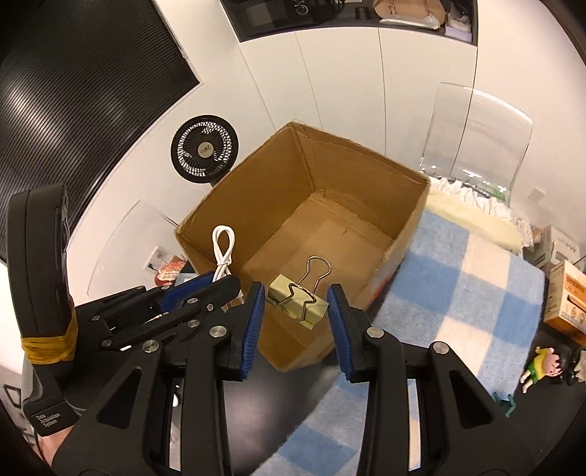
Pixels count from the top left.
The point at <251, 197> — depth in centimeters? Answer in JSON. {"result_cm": 41.8}
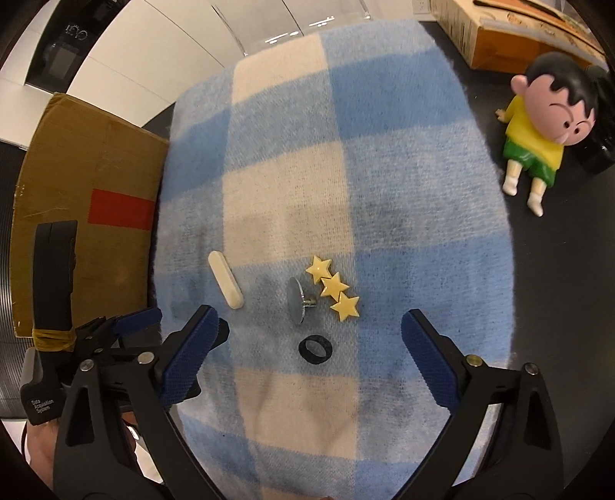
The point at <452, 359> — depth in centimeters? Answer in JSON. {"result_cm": 6.8}
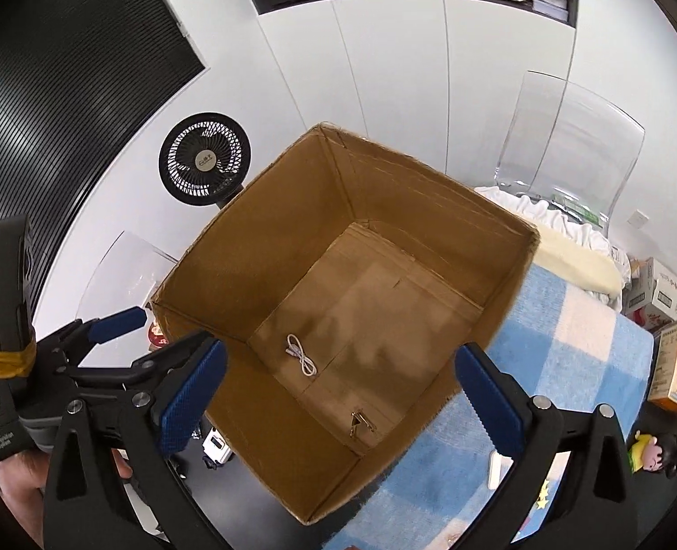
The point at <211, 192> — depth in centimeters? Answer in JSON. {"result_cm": 60.0}
